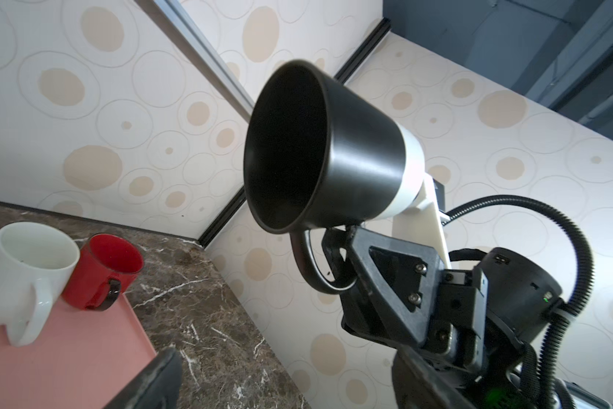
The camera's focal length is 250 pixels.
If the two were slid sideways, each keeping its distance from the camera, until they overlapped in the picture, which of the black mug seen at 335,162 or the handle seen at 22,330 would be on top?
the black mug
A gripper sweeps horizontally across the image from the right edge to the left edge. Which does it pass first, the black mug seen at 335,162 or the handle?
the black mug
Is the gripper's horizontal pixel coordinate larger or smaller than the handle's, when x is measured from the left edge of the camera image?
larger
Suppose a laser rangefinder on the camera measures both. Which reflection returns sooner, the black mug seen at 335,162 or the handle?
the black mug
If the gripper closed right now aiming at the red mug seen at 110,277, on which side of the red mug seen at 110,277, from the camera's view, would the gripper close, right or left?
right
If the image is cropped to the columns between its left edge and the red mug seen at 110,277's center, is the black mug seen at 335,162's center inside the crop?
no
